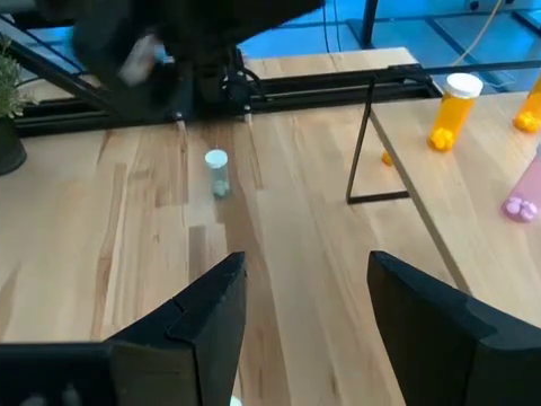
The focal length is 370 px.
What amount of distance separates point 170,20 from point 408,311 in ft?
0.547

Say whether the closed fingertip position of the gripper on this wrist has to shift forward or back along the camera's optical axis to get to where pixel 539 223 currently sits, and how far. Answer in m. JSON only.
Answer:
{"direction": "forward", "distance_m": 0.155}

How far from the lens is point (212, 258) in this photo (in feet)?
1.396

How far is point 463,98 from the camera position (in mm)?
281

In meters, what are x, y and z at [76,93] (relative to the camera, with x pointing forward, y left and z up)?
(0.539, 0.285, 0.161)

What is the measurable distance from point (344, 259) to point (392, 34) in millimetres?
2731

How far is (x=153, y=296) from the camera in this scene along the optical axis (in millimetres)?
396

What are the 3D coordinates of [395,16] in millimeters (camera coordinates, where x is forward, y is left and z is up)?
(2897, -1003, 1502)

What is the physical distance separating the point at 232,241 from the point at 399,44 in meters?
2.605

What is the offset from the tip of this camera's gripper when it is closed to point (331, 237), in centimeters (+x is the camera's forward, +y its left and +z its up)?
(33.5, -6.2, -2.3)

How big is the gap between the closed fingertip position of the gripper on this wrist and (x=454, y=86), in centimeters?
24.6

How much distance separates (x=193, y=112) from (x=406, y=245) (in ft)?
1.252

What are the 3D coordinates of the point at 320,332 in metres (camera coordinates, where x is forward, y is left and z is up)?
(0.366, -0.051, -0.130)

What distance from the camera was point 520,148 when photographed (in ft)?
1.050

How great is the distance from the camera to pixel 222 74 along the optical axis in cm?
57.1

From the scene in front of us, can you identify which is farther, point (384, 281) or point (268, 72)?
point (268, 72)

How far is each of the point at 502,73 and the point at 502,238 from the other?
8.380ft

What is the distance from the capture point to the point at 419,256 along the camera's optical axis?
42.3 centimetres

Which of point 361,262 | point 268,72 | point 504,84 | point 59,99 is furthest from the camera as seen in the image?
point 504,84

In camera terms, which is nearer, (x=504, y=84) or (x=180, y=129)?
(x=180, y=129)

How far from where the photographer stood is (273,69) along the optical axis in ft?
2.323

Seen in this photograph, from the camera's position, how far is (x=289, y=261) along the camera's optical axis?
42.3 centimetres

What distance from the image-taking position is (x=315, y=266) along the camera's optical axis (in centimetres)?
41.6

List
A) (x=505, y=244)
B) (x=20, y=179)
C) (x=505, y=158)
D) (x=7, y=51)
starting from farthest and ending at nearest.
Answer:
(x=20, y=179), (x=7, y=51), (x=505, y=158), (x=505, y=244)

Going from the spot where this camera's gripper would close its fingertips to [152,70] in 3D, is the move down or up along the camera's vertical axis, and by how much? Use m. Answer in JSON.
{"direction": "up", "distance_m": 0.084}

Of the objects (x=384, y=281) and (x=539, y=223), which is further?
(x=539, y=223)

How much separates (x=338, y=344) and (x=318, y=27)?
2.778 metres
